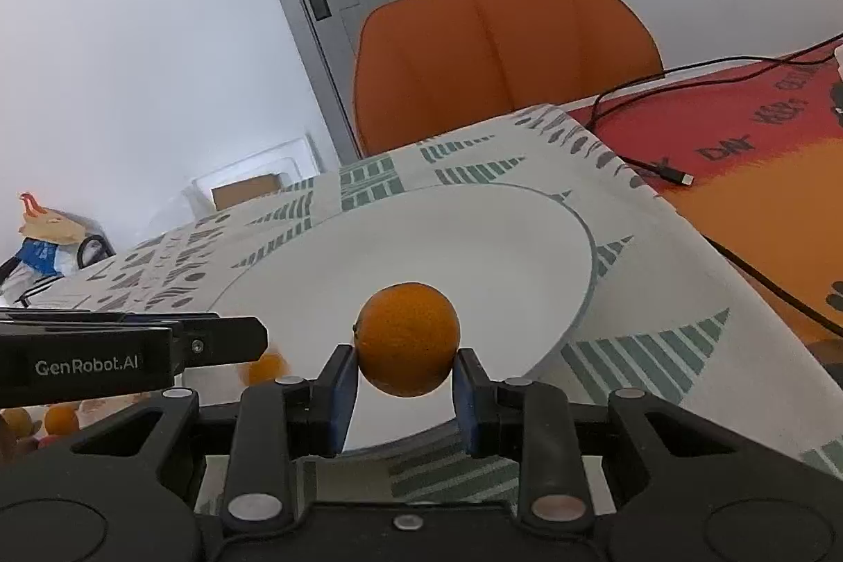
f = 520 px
If the round orange seen at [406, 331] and the smaller orange fruit seen at [60, 419] were lined up directly in front of the lens without changing how far each is from it, which would be at least partly hidden, the smaller orange fruit seen at [60, 419] or the round orange seen at [406, 331]?
=> the smaller orange fruit
From the camera's angle, does the round orange seen at [406, 331] head right if it's pushed at the smaller orange fruit seen at [60, 419]?
=> no
Counting the smaller orange fruit seen at [60, 419] and the round orange seen at [406, 331], how many lie further right in the image than the round orange seen at [406, 331]: one or none?
=> none
Suppose a radar at the camera lens pinged once. Would the echo off the smaller orange fruit seen at [60, 419] arrive after the echo off the round orange seen at [406, 331]?
=> yes
